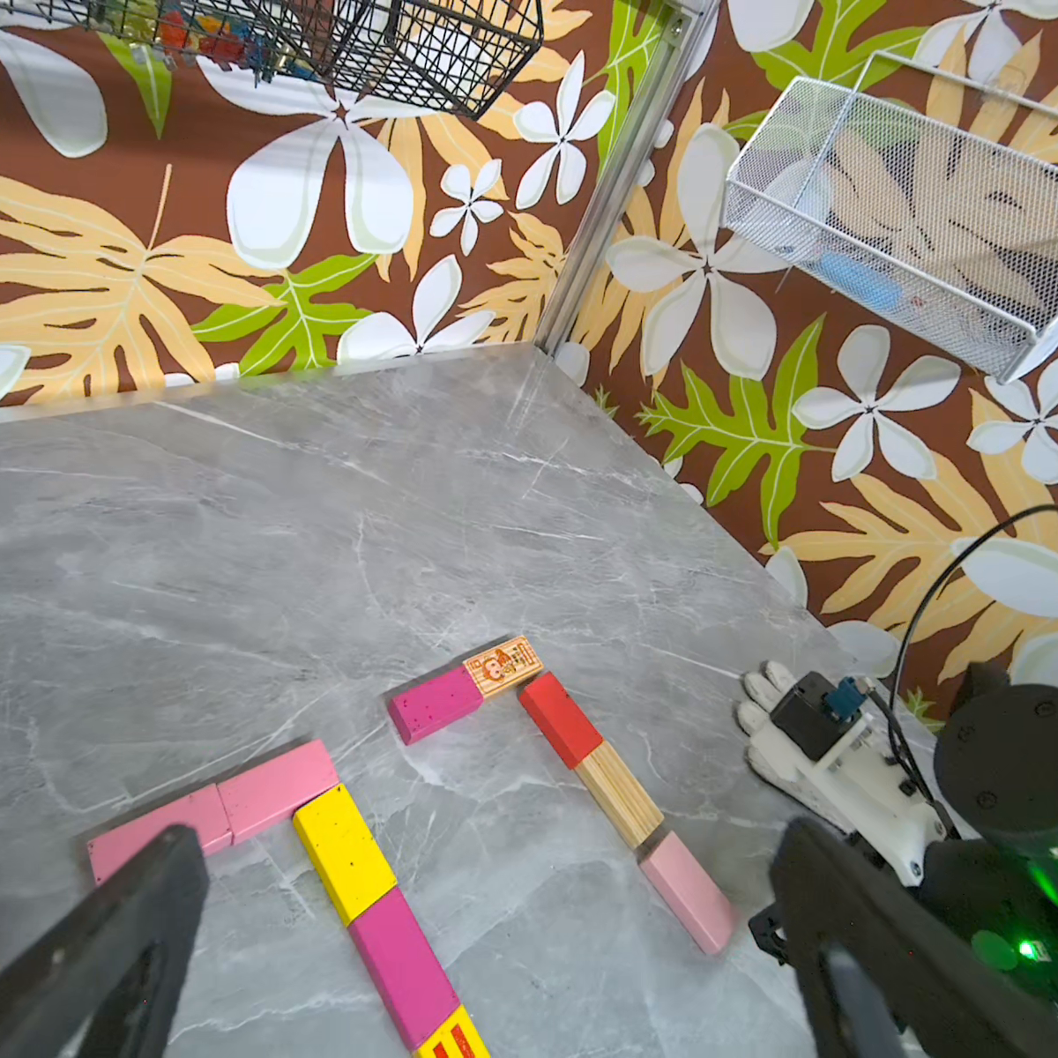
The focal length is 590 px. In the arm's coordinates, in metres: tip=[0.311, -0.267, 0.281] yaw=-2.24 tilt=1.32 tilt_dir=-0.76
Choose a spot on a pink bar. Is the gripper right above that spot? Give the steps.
Pink bar: at (282, 784)
Spot straight below the gripper: below the image
Error right in the image ≈ -0.030 m
Error up in the image ≈ 0.119 m
Image right, in the arm's axes = (cos(yaw), sin(yaw)) = (cos(-2.24), sin(-2.24)) = (-0.620, -0.784)
Image up, in the arm's axes = (-sin(yaw), cos(yaw)) = (0.784, -0.620)
Move = error right · image right + error up · image up = -0.030 · (-0.620, -0.784) + 0.119 · (0.784, -0.620) = (0.112, -0.050) m
Target = tip + move = (0.311, -0.267) + (0.112, -0.050) = (0.423, -0.317) m
Distance to move = √(0.112² + (-0.050)²) = 0.123 m
Lined up (within 0.02 m)? 0.123 ≥ 0.02, so no
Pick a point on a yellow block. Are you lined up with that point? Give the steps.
Yellow block: at (346, 857)
Spot straight below the gripper: below the image
Error right in the image ≈ 0.013 m
Error up in the image ≈ 0.089 m
Image right, in the arm's axes = (cos(yaw), sin(yaw)) = (cos(-2.24), sin(-2.24)) = (-0.620, -0.784)
Image up, in the arm's axes = (-sin(yaw), cos(yaw)) = (0.784, -0.620)
Move = error right · image right + error up · image up = 0.013 · (-0.620, -0.784) + 0.089 · (0.784, -0.620) = (0.062, -0.065) m
Target = tip + move = (0.311, -0.267) + (0.062, -0.065) = (0.373, -0.332) m
Distance to move = √(0.062² + (-0.065)²) = 0.090 m
Lined up (within 0.02 m)? 0.090 ≥ 0.02, so no
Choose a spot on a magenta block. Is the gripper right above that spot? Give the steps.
Magenta block: at (406, 972)
Spot straight below the gripper: below the image
Error right in the image ≈ 0.050 m
Error up in the image ≈ 0.043 m
Image right, in the arm's axes = (cos(yaw), sin(yaw)) = (cos(-2.24), sin(-2.24)) = (-0.620, -0.784)
Image up, in the arm's axes = (-sin(yaw), cos(yaw)) = (0.784, -0.620)
Move = error right · image right + error up · image up = 0.050 · (-0.620, -0.784) + 0.043 · (0.784, -0.620) = (0.003, -0.066) m
Target = tip + move = (0.311, -0.267) + (0.003, -0.066) = (0.314, -0.333) m
Distance to move = √(0.003² + (-0.066)²) = 0.066 m
Lined up (within 0.02 m)? 0.066 ≥ 0.02, so no
